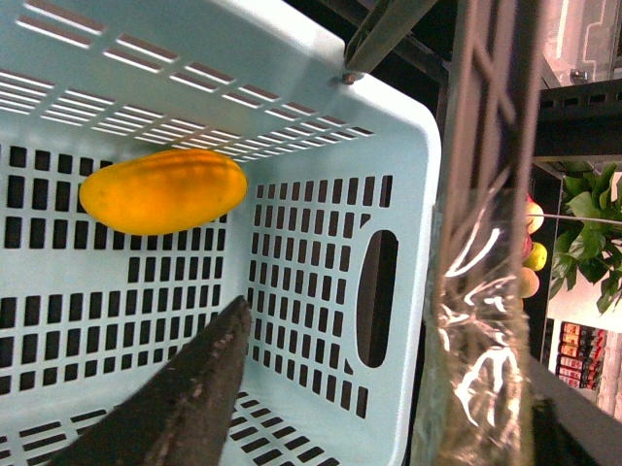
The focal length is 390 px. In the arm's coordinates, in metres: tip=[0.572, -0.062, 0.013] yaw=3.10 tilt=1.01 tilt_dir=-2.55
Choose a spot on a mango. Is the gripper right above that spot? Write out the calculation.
Mango: pixel (163, 191)
Where the gripper would land: (16, 257)
Offset right in the image ~ 0.066 m
Offset up in the image ~ 0.049 m
Image right, in the arm's axes = (cos(yaw), sin(yaw)) = (cos(3.10), sin(3.10)) = (-0.999, 0.042)
Image up, in the arm's axes = (-sin(yaw), cos(yaw)) = (-0.042, -0.999)
Move = offset right * image right + offset up * image up = 0.066 * (-0.999, 0.042) + 0.049 * (-0.042, -0.999) = (-0.068, -0.046) m
New position = tip + move = (0.572, -0.062) + (-0.068, -0.046) = (0.504, -0.108) m
Distance to move = sqrt((-0.068)**2 + (-0.046)**2) = 0.082 m
Lined up (within 0.02 m)? 0.082 >= 0.02, so no
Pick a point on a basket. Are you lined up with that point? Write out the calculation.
Basket: pixel (321, 252)
Where the gripper would land: (16, 257)
Offset right in the image ~ 0.183 m
Offset up in the image ~ 0.006 m
Image right, in the arm's axes = (cos(yaw), sin(yaw)) = (cos(3.10), sin(3.10)) = (-0.999, 0.042)
Image up, in the arm's axes = (-sin(yaw), cos(yaw)) = (-0.042, -0.999)
Move = offset right * image right + offset up * image up = 0.183 * (-0.999, 0.042) + 0.006 * (-0.042, -0.999) = (-0.183, 0.002) m
New position = tip + move = (0.572, -0.062) + (-0.183, 0.002) = (0.389, -0.060) m
Distance to move = sqrt((-0.183)**2 + 0.002**2) = 0.183 m
Lined up (within 0.02 m)? 0.183 >= 0.02, so no
